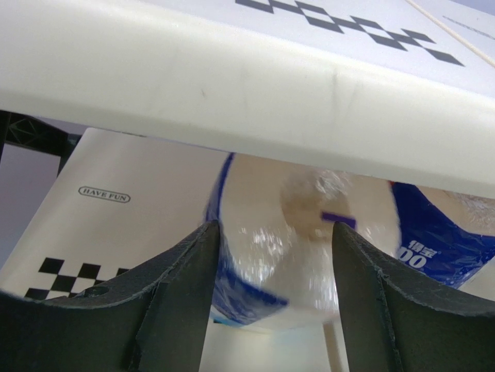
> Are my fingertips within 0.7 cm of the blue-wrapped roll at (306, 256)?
No
